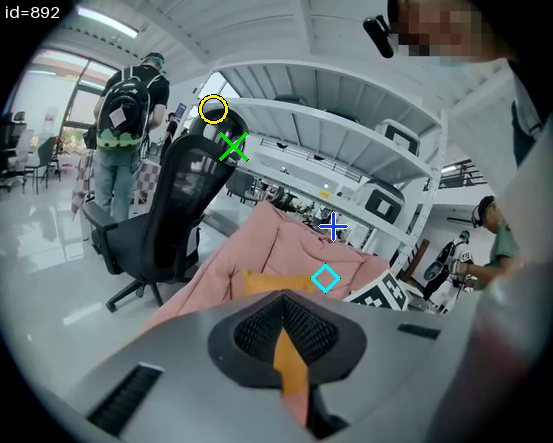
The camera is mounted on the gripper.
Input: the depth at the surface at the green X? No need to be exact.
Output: 49 centimetres
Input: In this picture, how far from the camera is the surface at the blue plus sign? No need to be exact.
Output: 403 centimetres
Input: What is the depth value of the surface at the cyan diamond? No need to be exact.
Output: 46 centimetres
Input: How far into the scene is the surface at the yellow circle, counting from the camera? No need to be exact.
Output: 32 centimetres
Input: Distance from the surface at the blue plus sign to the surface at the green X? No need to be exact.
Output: 407 centimetres
